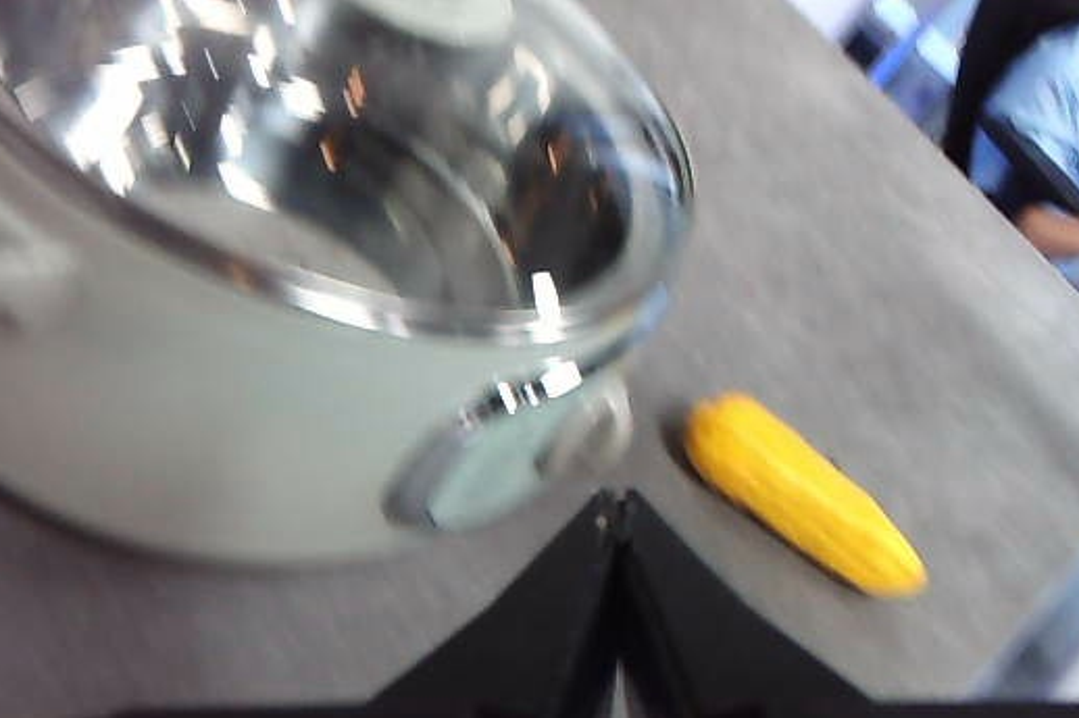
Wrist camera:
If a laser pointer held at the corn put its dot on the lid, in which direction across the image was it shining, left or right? left
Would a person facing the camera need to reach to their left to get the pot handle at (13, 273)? no
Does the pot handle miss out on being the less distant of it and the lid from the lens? no
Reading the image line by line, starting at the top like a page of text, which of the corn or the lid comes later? the corn
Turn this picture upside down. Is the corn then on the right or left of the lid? left
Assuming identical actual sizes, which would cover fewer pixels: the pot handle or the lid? the lid
